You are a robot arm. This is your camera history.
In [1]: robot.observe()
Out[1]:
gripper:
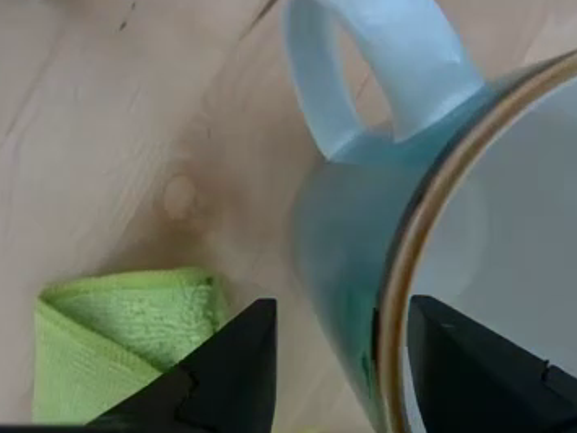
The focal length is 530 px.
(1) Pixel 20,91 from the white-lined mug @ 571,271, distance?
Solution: About 17.5 cm.
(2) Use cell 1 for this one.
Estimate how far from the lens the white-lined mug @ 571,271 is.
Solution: The camera is 14.3 cm from the white-lined mug @ 571,271.
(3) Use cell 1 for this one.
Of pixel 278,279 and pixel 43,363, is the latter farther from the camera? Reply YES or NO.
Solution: NO.
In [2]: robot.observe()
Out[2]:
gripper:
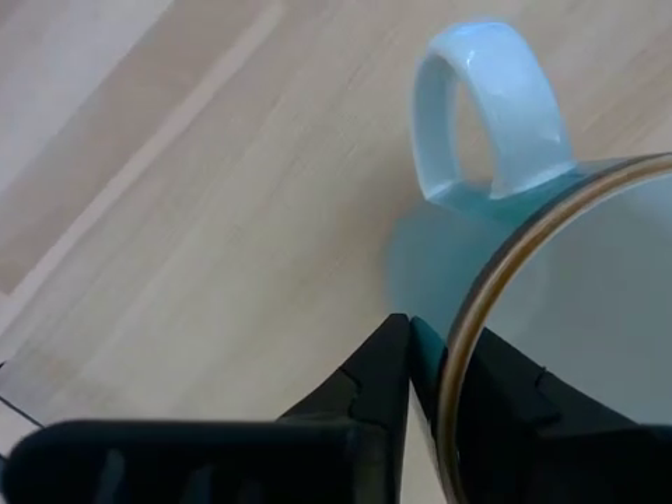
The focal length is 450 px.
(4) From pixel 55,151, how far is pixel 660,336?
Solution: My estimate is 22.3 cm.
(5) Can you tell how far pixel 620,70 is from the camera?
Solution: That's 19.9 cm.
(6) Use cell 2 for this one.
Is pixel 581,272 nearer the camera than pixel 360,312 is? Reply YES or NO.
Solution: YES.
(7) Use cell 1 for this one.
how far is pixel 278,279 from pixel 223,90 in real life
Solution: Best guess: 7.1 cm.
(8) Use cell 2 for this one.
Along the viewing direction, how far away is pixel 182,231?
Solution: Its depth is about 20.1 cm.
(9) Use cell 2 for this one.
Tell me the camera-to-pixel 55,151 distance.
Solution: It's 19.7 cm away.
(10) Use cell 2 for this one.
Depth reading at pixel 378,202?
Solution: Around 20.3 cm.
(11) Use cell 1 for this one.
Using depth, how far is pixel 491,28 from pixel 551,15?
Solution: Close to 2.7 cm.
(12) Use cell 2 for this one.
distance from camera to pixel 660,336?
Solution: About 10.1 cm from the camera.
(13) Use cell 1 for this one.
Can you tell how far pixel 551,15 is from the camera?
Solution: 20.6 cm from the camera.
